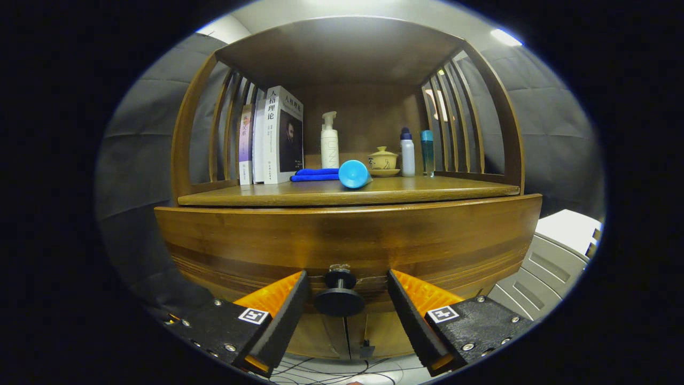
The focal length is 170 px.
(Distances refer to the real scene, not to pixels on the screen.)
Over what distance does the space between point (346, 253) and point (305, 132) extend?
0.492 m

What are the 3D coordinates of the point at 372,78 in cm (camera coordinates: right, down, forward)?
(8.7, -45.9, 44.4)

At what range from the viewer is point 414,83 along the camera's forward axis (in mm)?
442

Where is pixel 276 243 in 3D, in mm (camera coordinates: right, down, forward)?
(-64, 46, 147)

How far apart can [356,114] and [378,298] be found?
1.835 ft

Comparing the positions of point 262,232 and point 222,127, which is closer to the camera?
point 262,232

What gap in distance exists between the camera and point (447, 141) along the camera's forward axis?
0.396 m

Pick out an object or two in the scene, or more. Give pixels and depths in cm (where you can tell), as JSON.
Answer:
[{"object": "folded blue cloth", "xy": [315, 172], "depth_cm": 38.7}, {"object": "white pump bottle", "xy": [329, 141], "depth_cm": 42.0}, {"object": "wooden countertop", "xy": [427, 188]}, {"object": "dark round knob", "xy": [340, 295], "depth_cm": 11.2}, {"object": "saucer", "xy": [384, 172], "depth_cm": 40.7}]

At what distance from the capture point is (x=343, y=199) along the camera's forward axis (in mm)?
169

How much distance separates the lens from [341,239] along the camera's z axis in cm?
14.4

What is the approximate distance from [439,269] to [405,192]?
100 mm

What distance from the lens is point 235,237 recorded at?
148 millimetres

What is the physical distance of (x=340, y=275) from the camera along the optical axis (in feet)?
0.462

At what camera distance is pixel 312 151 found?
524 mm

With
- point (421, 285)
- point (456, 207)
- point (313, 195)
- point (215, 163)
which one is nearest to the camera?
point (421, 285)

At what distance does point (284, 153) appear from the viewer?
38.5cm

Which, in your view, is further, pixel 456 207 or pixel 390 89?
pixel 390 89

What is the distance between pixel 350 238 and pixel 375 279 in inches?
2.18
